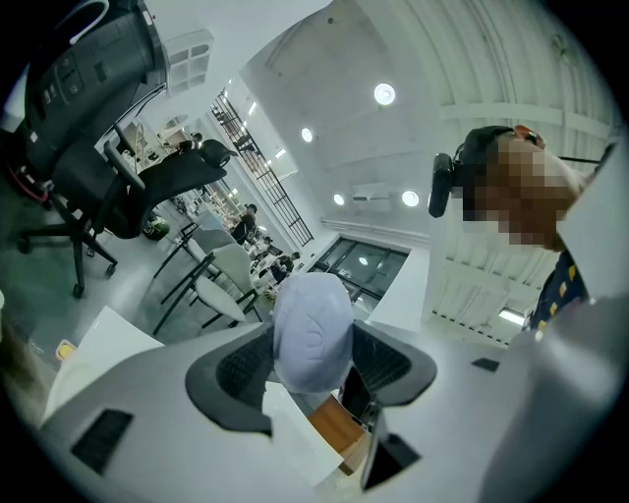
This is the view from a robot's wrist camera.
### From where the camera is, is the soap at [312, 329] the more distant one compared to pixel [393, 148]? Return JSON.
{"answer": false}

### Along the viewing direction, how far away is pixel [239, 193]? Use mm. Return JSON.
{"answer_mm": 5562}

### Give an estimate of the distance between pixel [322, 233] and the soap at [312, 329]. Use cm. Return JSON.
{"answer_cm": 738.6}

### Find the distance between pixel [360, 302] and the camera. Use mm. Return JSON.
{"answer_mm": 4419}

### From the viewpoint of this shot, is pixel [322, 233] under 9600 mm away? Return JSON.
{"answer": true}

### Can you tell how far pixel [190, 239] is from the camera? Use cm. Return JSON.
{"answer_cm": 121.5}

